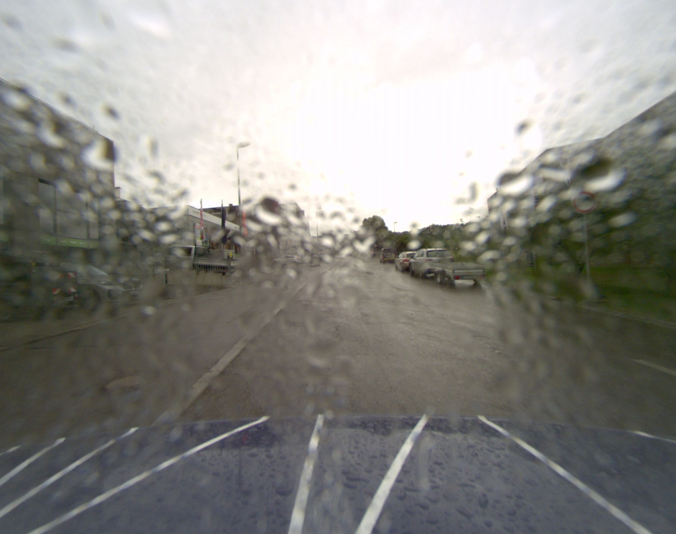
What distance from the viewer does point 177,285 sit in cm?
1725

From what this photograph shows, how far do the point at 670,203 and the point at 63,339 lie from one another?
15.1 meters

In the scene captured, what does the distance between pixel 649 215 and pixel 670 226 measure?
655 millimetres

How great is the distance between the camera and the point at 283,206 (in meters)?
60.6

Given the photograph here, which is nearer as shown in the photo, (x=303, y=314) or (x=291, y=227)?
(x=303, y=314)

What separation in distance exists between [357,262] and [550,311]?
121ft

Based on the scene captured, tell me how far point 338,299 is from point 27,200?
1361cm

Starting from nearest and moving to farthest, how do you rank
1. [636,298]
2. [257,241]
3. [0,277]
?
[0,277]
[636,298]
[257,241]

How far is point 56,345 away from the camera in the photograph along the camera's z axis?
6.19 meters

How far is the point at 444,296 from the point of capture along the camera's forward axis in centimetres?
1148

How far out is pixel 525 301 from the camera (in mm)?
9935

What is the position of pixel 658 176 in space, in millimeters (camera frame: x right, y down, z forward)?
(7695, -2201, 7906)

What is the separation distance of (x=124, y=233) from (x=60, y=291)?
23060mm

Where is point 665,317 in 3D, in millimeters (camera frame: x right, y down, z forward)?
(7058, 1085, 7204)

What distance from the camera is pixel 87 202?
50.9ft

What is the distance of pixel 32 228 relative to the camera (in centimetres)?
1247

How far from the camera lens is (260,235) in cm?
5030

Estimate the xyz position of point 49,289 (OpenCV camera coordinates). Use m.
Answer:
(-7.73, 0.60, 7.93)

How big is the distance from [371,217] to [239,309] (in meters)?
72.3

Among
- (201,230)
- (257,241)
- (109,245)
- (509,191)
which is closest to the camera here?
(109,245)

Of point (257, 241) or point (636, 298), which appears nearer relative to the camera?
point (636, 298)

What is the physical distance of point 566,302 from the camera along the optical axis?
9550mm

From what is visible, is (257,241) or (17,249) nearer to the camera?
(17,249)
